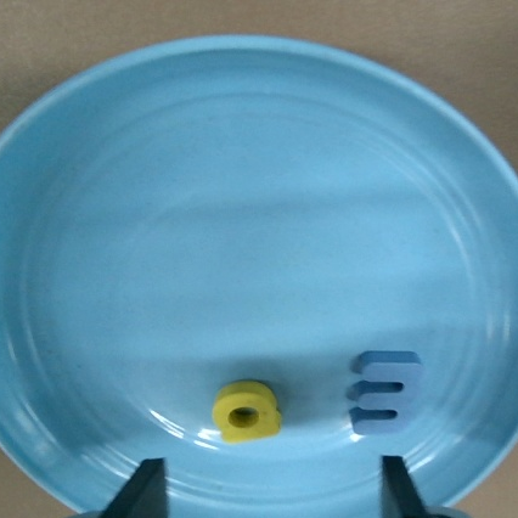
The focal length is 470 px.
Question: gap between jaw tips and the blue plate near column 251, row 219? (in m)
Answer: About 0.088 m

